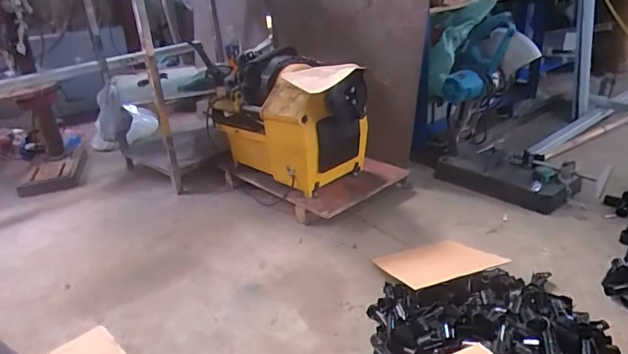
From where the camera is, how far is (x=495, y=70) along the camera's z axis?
1.633 meters

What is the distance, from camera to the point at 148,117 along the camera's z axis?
7.673 feet

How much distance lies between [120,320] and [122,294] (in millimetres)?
139

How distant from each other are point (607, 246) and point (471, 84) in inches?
25.82

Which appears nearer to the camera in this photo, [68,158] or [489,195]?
[489,195]

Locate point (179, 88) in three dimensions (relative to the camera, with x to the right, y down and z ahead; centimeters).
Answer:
(-54.4, -35.9, 187.7)

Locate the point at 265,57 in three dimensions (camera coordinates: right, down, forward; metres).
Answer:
(-0.178, -0.437, 1.704)

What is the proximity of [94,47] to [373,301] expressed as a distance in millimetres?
1572

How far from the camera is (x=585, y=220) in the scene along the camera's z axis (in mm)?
1452

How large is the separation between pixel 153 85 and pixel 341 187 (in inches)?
33.18

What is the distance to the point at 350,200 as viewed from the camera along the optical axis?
1.573 metres

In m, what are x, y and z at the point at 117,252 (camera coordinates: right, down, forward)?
(-0.660, 0.252, 1.555)

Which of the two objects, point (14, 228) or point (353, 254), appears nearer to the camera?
point (353, 254)

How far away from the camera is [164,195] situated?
1.868m

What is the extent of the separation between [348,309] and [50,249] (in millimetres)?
1112

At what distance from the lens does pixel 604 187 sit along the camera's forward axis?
59.49 inches

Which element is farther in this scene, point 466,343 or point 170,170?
point 170,170

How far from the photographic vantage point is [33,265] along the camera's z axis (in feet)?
4.995

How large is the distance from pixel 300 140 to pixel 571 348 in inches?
35.38

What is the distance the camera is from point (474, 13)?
1.823 meters

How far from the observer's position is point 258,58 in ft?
5.695

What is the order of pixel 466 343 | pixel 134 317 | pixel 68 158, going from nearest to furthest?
pixel 466 343 → pixel 134 317 → pixel 68 158

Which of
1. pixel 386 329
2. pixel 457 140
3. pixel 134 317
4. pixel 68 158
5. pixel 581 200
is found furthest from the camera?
pixel 68 158
